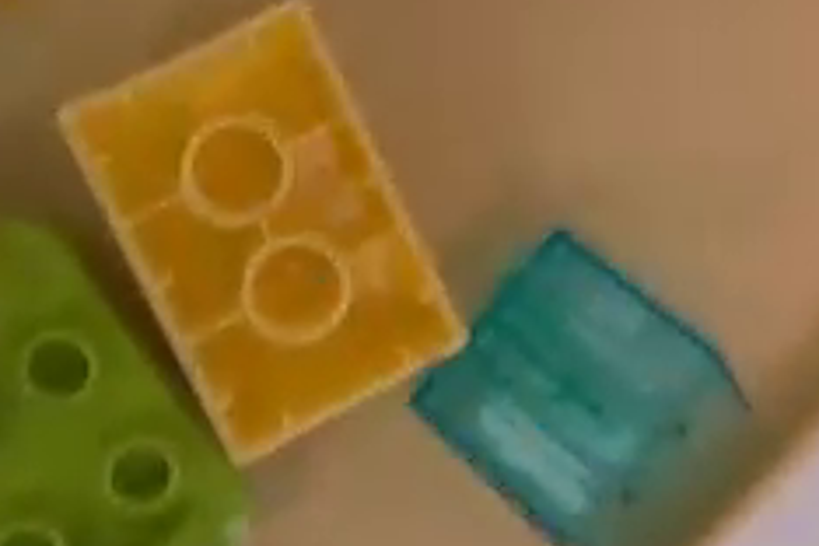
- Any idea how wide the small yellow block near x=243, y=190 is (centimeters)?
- Around 3.2 cm
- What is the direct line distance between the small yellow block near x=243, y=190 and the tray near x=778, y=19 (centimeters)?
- Around 8.5 cm
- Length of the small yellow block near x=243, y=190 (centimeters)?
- Around 4.7 cm
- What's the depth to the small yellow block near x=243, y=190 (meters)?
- Around 0.166 m
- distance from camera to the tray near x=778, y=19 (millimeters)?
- Around 203 mm
